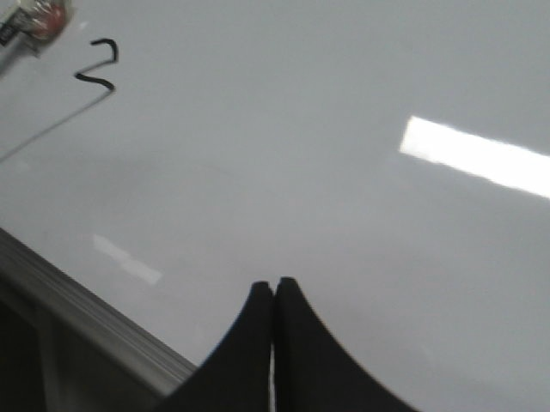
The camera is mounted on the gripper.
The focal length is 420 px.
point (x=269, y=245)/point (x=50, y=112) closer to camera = point (x=269, y=245)
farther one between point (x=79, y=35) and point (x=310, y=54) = point (x=79, y=35)
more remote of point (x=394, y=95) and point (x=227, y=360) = point (x=394, y=95)
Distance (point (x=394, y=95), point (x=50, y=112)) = 222 mm
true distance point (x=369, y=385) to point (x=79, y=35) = 314 mm
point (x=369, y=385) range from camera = 68 mm
